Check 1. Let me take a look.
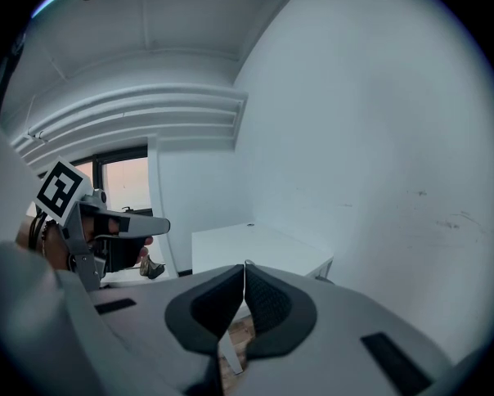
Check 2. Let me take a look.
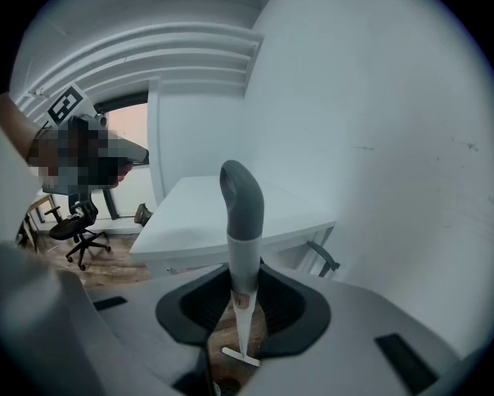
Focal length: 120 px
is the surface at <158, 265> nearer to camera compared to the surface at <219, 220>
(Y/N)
Y
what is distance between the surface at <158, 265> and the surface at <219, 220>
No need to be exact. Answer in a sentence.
The Euclidean distance from the surface at <158, 265> to the surface at <219, 220> measures 8 inches.
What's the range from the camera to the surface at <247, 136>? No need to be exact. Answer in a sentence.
The distance from the camera to the surface at <247, 136> is 45 inches.
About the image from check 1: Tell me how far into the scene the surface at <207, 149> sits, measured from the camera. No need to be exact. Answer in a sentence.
The depth of the surface at <207, 149> is 57 inches.
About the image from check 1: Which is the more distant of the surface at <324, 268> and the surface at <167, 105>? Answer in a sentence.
Of the surface at <324, 268> and the surface at <167, 105>, the camera is farther from the surface at <167, 105>.
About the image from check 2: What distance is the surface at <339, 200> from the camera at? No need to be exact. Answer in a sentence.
Looking through the camera, the surface at <339, 200> is about 15 inches away.
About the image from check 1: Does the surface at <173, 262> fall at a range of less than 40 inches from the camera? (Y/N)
N
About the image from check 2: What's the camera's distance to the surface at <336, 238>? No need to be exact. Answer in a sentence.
The distance between the lens and the surface at <336, 238> is 15 inches.
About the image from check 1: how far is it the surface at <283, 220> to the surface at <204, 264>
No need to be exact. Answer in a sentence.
distance from the surface at <283, 220> to the surface at <204, 264> is roughly 22 inches
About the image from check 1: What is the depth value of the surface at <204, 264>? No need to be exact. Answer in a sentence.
The distance between the lens and the surface at <204, 264> is 21 inches.
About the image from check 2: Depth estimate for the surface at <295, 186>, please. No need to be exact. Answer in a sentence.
The z-distance from the camera to the surface at <295, 186> is 23 inches.
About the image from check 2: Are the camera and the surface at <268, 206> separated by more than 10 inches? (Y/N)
Y
